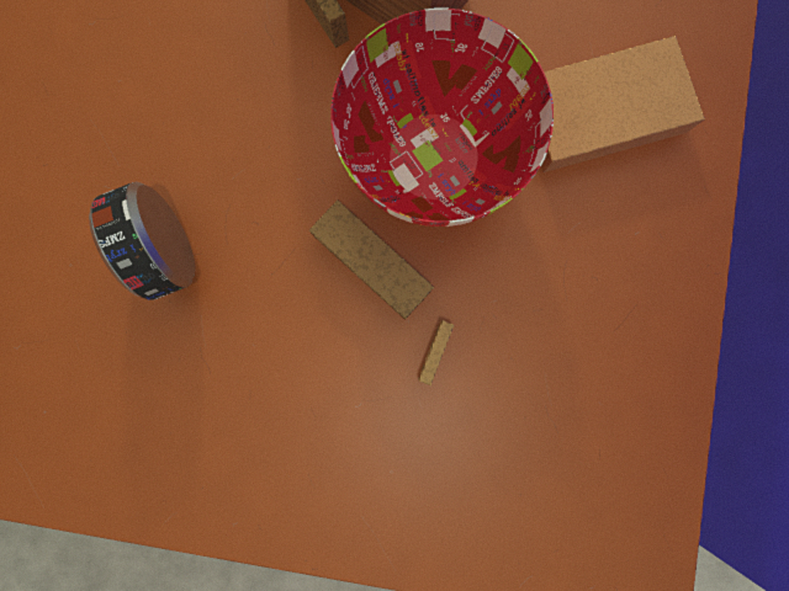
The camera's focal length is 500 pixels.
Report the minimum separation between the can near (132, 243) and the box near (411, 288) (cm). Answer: Approx. 10 cm.
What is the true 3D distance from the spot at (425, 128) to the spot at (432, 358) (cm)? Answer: Approx. 19 cm.
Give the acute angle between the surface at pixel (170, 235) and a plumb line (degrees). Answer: Approx. 0°.
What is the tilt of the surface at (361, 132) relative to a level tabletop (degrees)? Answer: Approx. 58°.
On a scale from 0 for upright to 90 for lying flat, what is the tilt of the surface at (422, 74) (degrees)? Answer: Approx. 32°.
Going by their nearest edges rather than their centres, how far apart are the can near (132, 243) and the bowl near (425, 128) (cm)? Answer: Approx. 14 cm.
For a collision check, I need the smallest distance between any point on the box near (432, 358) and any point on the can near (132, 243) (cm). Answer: Approx. 19 cm.
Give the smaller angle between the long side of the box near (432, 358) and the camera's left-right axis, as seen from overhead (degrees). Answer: Approx. 68°.
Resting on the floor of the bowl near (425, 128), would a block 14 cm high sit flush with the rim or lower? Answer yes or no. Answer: No.
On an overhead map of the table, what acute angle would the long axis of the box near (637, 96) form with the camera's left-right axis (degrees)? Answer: Approx. 16°.
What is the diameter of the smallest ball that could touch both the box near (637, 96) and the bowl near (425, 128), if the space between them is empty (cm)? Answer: Approx. 2 cm.
